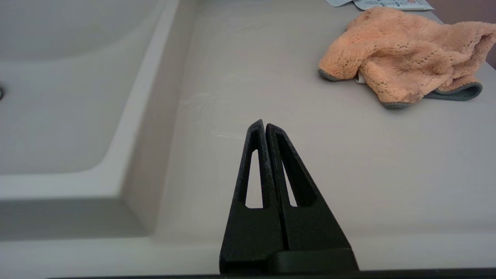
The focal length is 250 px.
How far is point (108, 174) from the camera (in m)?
0.140
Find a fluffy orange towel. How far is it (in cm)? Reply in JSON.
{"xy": [417, 57], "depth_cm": 25.1}
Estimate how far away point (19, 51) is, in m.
0.364
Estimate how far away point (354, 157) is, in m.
0.218
